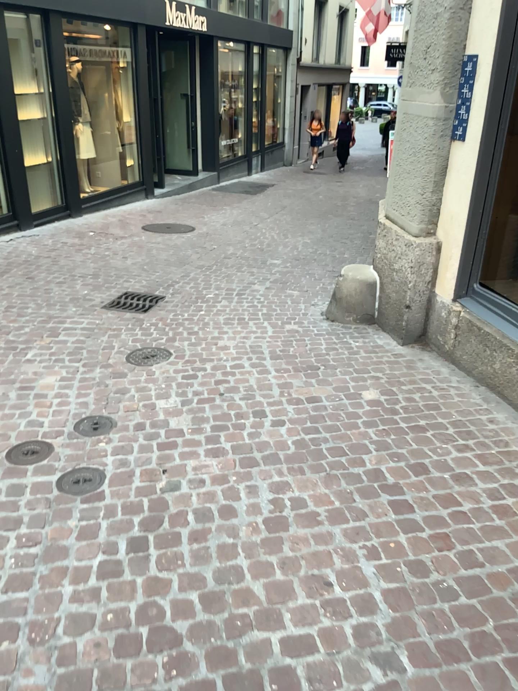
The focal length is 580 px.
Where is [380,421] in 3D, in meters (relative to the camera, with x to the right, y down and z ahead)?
(0.62, 0.42, 2.94)

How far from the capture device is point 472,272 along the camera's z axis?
345 centimetres

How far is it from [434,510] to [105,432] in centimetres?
157

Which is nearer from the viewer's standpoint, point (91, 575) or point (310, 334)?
point (91, 575)

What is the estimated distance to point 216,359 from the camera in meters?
3.69

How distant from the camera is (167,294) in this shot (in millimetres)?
4980

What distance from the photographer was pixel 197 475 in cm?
251

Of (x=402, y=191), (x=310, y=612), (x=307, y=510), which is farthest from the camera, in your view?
(x=402, y=191)

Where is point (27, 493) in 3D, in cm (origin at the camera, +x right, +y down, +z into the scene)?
(-95, 64, 237)

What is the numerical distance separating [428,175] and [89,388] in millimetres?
2410

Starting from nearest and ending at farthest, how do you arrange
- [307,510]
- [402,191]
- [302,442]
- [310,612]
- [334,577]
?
[310,612] < [334,577] < [307,510] < [302,442] < [402,191]

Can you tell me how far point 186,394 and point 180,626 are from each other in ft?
5.18

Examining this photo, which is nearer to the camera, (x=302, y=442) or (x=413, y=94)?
(x=302, y=442)

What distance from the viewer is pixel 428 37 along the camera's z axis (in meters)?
3.35

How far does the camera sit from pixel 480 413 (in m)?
3.00

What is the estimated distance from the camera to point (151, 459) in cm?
262

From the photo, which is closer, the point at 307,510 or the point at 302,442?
the point at 307,510

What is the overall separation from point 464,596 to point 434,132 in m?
2.63

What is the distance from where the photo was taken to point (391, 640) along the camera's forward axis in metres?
1.72

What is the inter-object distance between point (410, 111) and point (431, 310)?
4.15 ft

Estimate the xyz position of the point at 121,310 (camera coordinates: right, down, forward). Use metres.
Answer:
(-1.08, -0.22, 4.58)

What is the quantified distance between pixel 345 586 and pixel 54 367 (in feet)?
7.69

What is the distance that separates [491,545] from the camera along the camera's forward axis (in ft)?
6.82
